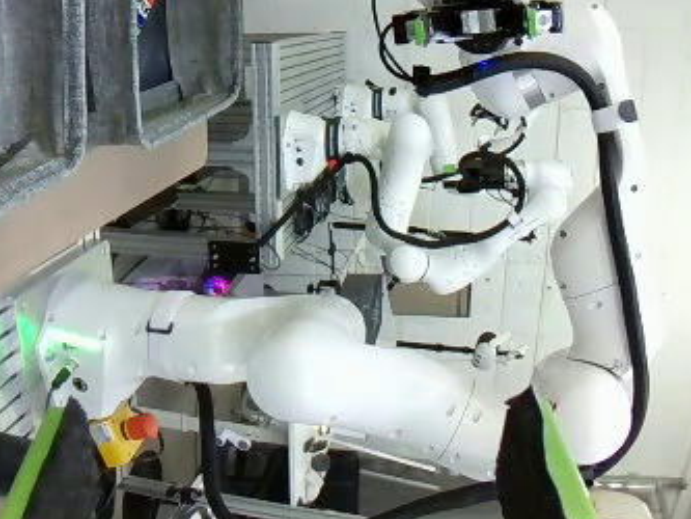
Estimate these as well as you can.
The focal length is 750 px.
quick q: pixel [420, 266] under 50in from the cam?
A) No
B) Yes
A)

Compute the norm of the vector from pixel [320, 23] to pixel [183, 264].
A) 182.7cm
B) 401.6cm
A)

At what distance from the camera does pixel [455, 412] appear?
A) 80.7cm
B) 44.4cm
A)

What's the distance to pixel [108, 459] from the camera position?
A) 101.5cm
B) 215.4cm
A)

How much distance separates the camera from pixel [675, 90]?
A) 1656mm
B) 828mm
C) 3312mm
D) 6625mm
C)

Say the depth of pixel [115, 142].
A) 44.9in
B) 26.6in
B)

